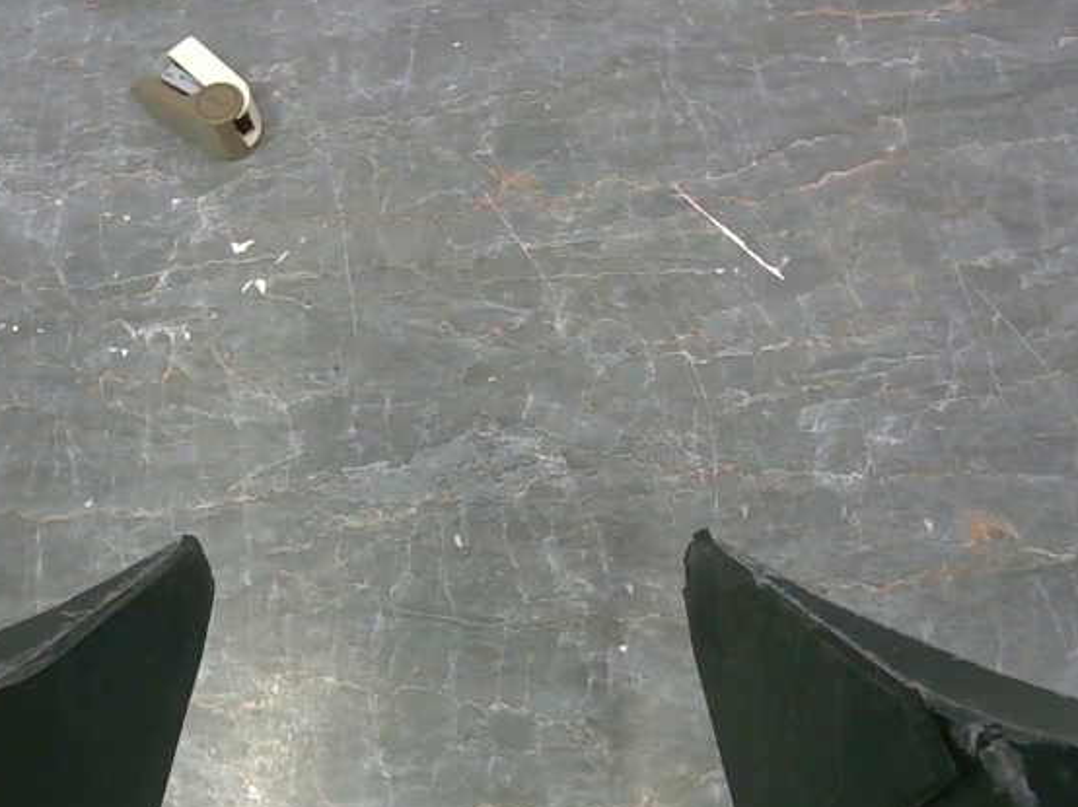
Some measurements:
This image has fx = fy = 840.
Prompt: Hey, how wide's the stapler?
Response: 1.6 inches wide.

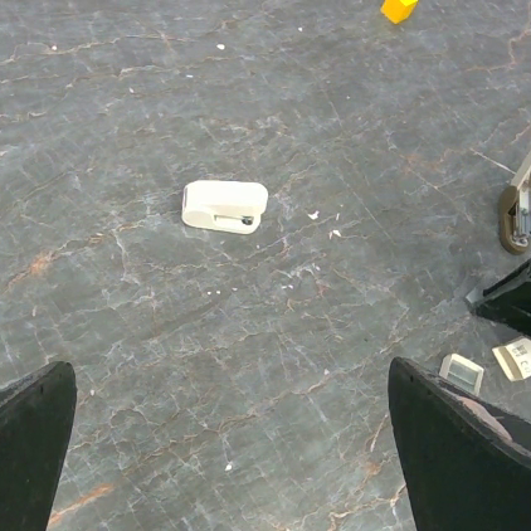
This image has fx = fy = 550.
Prompt: Hey, how wide's the white mini stapler at <225, 204>?
Response: 1.6 inches wide.

